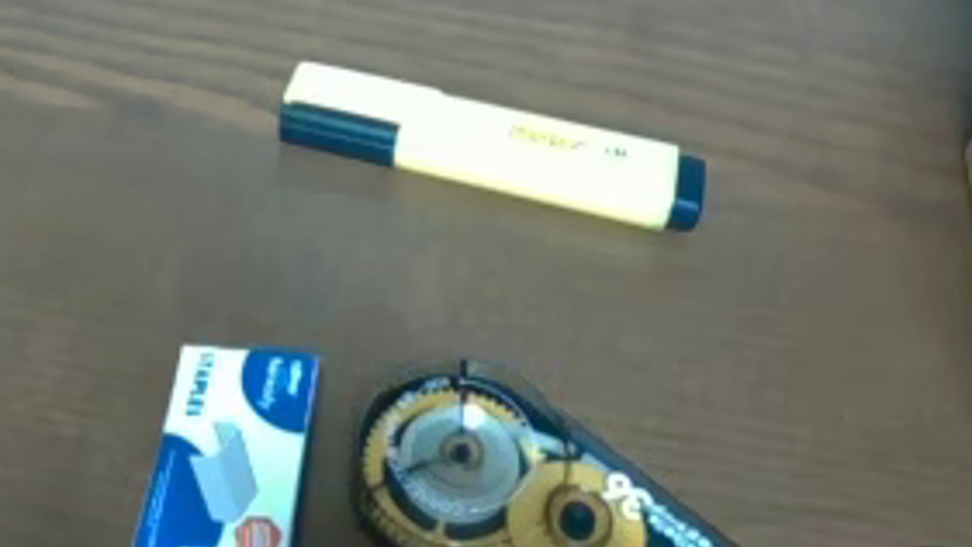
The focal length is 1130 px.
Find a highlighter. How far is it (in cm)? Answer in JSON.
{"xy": [371, 119], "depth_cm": 30.8}
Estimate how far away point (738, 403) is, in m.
0.27
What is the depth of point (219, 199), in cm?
30.1
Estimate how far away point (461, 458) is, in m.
0.24
